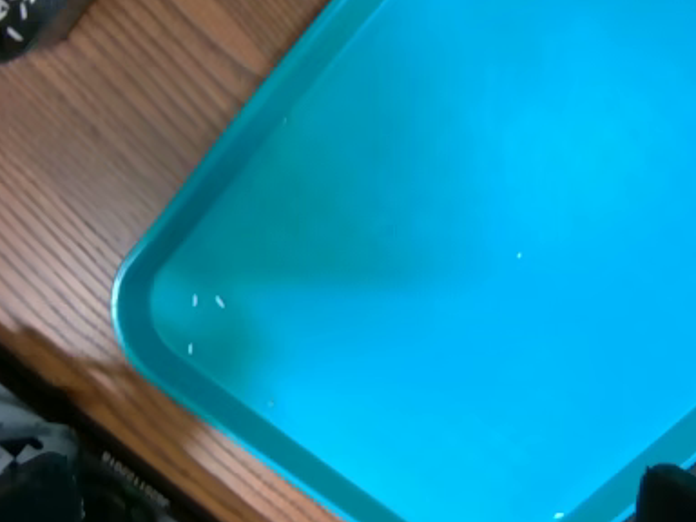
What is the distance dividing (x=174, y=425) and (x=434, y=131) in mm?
208

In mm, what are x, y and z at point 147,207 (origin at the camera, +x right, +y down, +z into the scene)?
(-97, -26, 288)

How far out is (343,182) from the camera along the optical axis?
0.281 metres

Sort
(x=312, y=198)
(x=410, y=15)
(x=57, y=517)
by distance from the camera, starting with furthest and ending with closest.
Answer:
1. (x=312, y=198)
2. (x=410, y=15)
3. (x=57, y=517)

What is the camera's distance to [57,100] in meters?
0.273

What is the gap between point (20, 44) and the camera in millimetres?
262

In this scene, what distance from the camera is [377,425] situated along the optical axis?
0.321 meters

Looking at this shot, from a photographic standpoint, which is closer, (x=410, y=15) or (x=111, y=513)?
(x=410, y=15)

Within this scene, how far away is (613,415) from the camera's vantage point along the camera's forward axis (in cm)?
32.0

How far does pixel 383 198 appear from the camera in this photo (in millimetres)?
284

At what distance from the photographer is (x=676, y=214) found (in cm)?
28.7

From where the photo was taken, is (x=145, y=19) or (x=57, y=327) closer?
(x=145, y=19)

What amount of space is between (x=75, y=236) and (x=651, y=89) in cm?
28.3

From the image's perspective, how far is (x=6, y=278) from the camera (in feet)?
0.978

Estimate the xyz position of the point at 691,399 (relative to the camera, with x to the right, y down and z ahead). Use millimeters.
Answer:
(190, 77, 318)

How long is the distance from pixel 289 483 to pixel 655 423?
209 mm

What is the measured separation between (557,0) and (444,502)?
27.0cm

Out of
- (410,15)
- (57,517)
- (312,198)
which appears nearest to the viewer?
(57,517)

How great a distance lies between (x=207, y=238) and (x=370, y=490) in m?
0.170

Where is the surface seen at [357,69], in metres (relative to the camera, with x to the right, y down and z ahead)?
(0.005, -0.086, 0.267)

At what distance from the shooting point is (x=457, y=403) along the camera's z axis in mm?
317

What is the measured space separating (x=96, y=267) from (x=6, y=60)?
0.100 meters

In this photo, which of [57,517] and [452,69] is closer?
[57,517]
